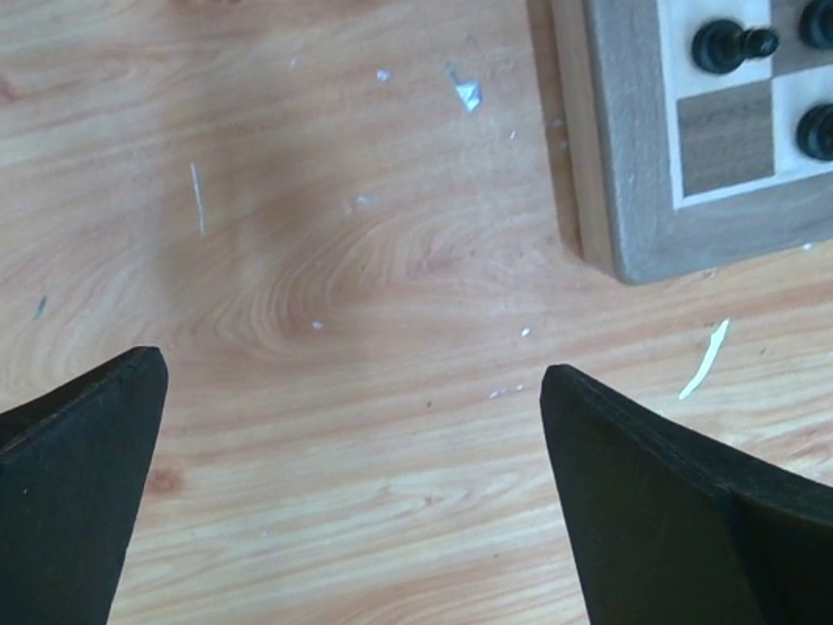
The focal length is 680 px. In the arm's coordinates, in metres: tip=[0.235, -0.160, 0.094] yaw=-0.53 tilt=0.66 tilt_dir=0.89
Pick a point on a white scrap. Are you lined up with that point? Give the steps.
White scrap: at (721, 332)
Spot straight below the gripper: (326, 283)
Gap right in the image ≈ 0.149 m
Gap up in the image ≈ -0.021 m
Image right, in the arm's axes = (cos(yaw), sin(yaw)) = (cos(-0.53), sin(-0.53)) = (0.863, -0.506)
Image up, in the arm's axes = (-sin(yaw), cos(yaw)) = (0.506, 0.863)
Move = gap right · image right + gap up · image up = 0.149 · (0.863, -0.506) + (-0.021) · (0.506, 0.863) = (0.118, -0.094) m
Target = tip + move = (0.235, -0.160) + (0.118, -0.094) = (0.353, -0.254) m
Distance to move = √(0.118² + (-0.094)²) = 0.151 m
Lined up (within 0.02 m)? 0.151 ≥ 0.02, so no
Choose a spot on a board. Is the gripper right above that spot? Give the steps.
Board: at (703, 191)
Spot straight below the gripper: (326, 283)
Gap right in the image ≈ 0.116 m
Gap up in the image ≈ 0.034 m
Image right, in the arm's axes = (cos(yaw), sin(yaw)) = (cos(-0.53), sin(-0.53)) = (0.863, -0.506)
Image up, in the arm's axes = (-sin(yaw), cos(yaw)) = (0.506, 0.863)
Move = gap right · image right + gap up · image up = 0.116 · (0.863, -0.506) + 0.034 · (0.506, 0.863) = (0.117, -0.029) m
Target = tip + move = (0.235, -0.160) + (0.117, -0.029) = (0.352, -0.189) m
Distance to move = √(0.117² + (-0.029)²) = 0.121 m
Lined up (within 0.02 m)? 0.121 ≥ 0.02, so no
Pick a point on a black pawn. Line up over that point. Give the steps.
Black pawn: at (725, 43)
Spot straight below the gripper: (326, 283)
Gap right in the image ≈ 0.110 m
Gap up in the image ≈ 0.077 m
Image right, in the arm's axes = (cos(yaw), sin(yaw)) = (cos(-0.53), sin(-0.53)) = (0.863, -0.506)
Image up, in the arm's axes = (-sin(yaw), cos(yaw)) = (0.506, 0.863)
Move = gap right · image right + gap up · image up = 0.110 · (0.863, -0.506) + 0.077 · (0.506, 0.863) = (0.134, 0.011) m
Target = tip + move = (0.235, -0.160) + (0.134, 0.011) = (0.369, -0.149) m
Distance to move = √(0.134² + 0.011²) = 0.134 m
Lined up before moving (within 0.02 m)? 0.134 ≥ 0.02, so no
